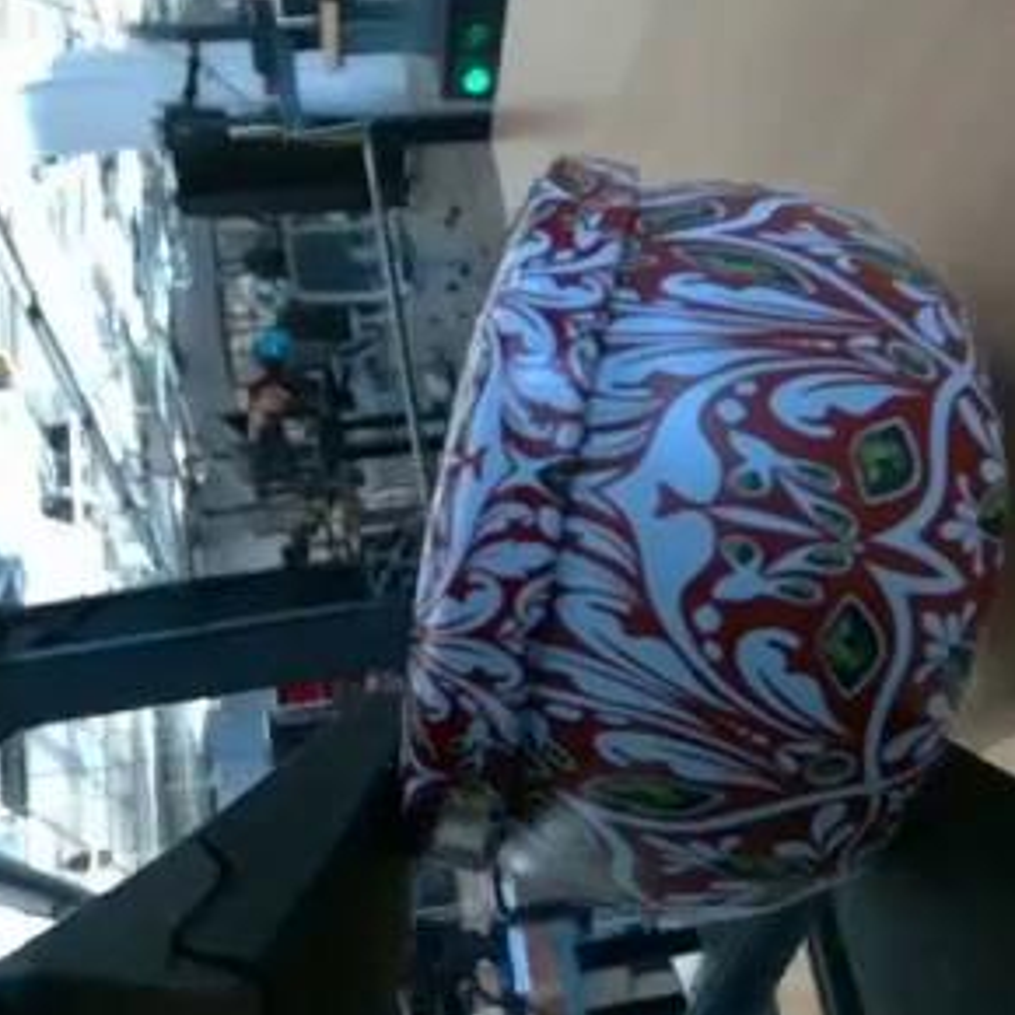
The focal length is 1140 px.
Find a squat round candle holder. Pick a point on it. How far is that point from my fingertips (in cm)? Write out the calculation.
Where the fingertips would meet: at (634, 743), depth ≈ 10.9 cm
Squat round candle holder: at (712, 558), depth ≈ 7.5 cm
Forward = object depth − fingertip depth = 7.5 − 10.9 = -3.4 cm
Right of the fingertips ≈ 0.2 cm
Down from the fingertips ≈ -1.8 cm
Total distance = √(forward² + right² + down²) = √((-3.4)² + 0.2² + (-1.8)²) = 3.9 cm
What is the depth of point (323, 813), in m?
0.077
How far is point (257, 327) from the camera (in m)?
5.367
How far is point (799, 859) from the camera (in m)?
0.081
